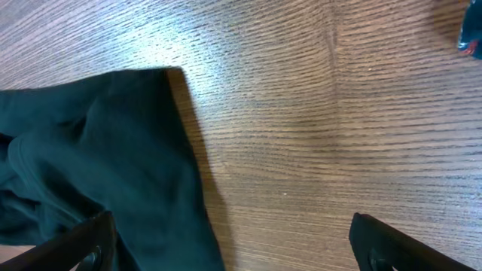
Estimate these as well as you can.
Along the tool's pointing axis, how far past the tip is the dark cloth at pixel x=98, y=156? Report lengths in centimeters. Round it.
7 centimeters

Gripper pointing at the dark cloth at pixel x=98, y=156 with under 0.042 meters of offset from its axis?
no

